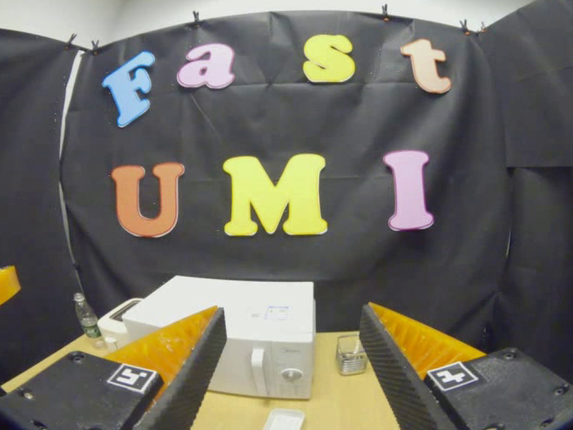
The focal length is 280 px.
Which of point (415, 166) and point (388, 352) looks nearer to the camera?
point (388, 352)

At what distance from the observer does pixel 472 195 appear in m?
0.839

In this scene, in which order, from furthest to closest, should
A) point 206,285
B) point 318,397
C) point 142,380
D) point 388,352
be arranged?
point 206,285
point 318,397
point 388,352
point 142,380

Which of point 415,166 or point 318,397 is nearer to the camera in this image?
point 318,397

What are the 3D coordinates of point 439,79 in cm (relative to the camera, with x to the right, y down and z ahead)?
(59.5, -58.6, 79.4)

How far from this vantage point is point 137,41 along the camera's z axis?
2.719 ft

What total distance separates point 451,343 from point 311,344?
42.7cm

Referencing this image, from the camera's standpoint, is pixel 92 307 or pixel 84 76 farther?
pixel 92 307

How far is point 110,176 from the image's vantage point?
3.123 ft

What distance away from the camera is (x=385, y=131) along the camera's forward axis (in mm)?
869

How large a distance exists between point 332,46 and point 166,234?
105.2 centimetres

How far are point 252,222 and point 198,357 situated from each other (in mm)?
870

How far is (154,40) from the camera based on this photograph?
83.7 cm

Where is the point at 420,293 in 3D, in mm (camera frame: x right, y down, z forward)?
(510, 344, 909)

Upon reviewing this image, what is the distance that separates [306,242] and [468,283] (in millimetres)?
691

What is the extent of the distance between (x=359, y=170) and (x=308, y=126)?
0.249m

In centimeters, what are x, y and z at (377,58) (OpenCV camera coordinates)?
(35.0, -67.4, 83.3)

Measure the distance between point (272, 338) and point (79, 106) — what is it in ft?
4.097

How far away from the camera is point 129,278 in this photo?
995 mm

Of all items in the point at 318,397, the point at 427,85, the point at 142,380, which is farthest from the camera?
the point at 427,85

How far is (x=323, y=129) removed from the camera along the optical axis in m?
0.900

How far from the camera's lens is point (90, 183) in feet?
3.019

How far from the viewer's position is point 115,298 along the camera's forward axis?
1018mm
